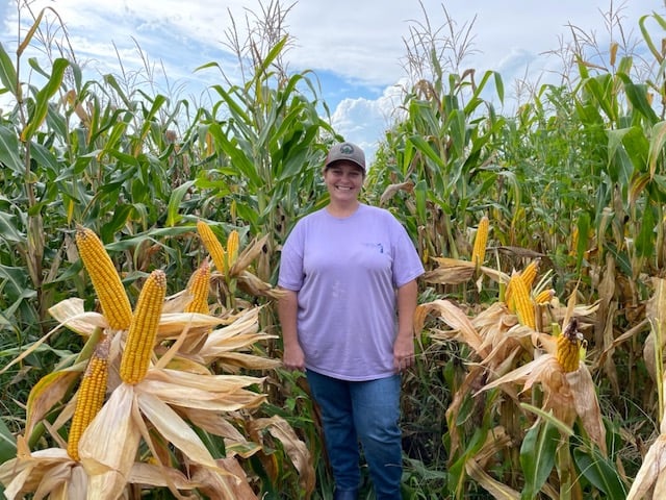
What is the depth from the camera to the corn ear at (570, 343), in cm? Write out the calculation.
Edges: (570, 319), (566, 373)
True span across the line of sight ~ 20.7 cm
Span in pixels = sqrt((570 - 566)**2 + (373 - 319)**2) = 54 px
Focal length ~ 520 px
Distance from the camera = focal length * true span / span in pixels = 520 * 20.7 / 54 = 199.3 cm
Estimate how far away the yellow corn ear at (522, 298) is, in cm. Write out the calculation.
Edges: (513, 273), (534, 330)
True span across the line of sight ~ 27.8 cm
Span in pixels = sqrt((534 - 513)**2 + (330 - 273)**2) = 61 px
Distance from the camera = focal length * true span / span in pixels = 520 * 27.8 / 61 = 237.0 cm
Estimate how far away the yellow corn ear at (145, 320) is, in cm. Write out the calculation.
Edges: (159, 269), (130, 385)
True span across the line of sight ~ 36.9 cm
Span in pixels = sqrt((159 - 130)**2 + (385 - 269)**2) = 120 px
Distance from the camera = focal length * true span / span in pixels = 520 * 36.9 / 120 = 159.9 cm
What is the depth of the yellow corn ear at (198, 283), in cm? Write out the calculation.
Edges: (204, 260), (201, 313)
True span across the line of sight ~ 22.7 cm
Span in pixels = sqrt((204 - 201)**2 + (313 - 260)**2) = 53 px
Distance from the camera = focal length * true span / span in pixels = 520 * 22.7 / 53 = 222.7 cm
